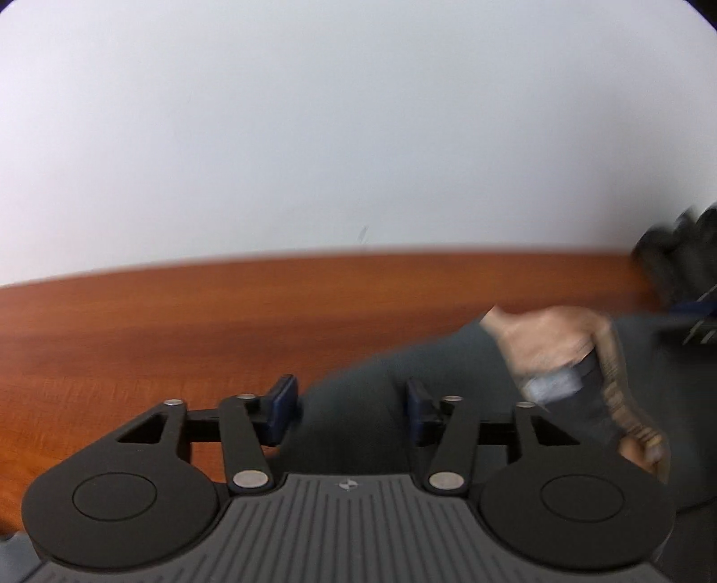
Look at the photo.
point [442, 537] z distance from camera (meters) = 0.046
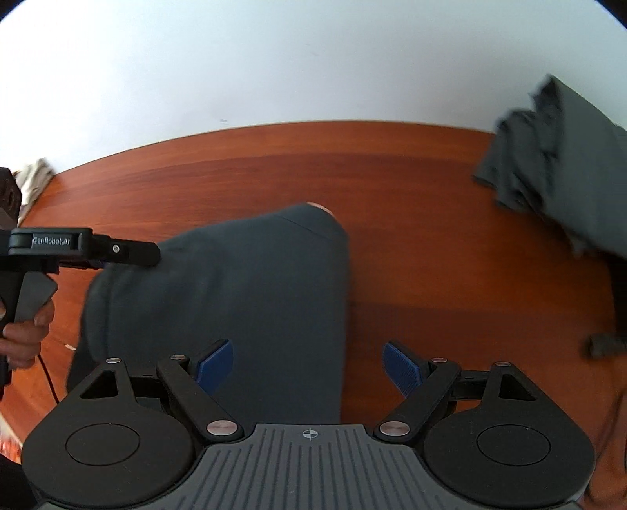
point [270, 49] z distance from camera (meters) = 0.359
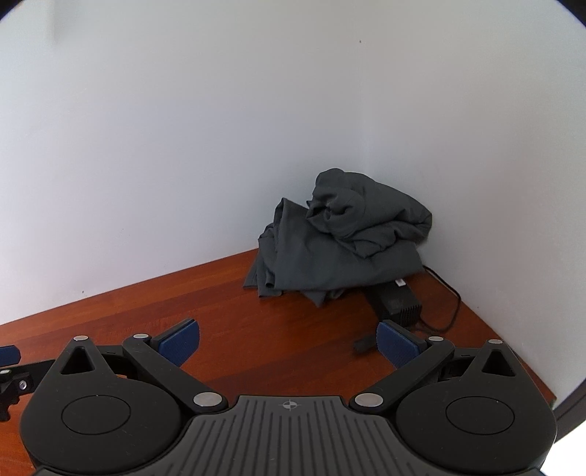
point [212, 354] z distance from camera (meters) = 0.432
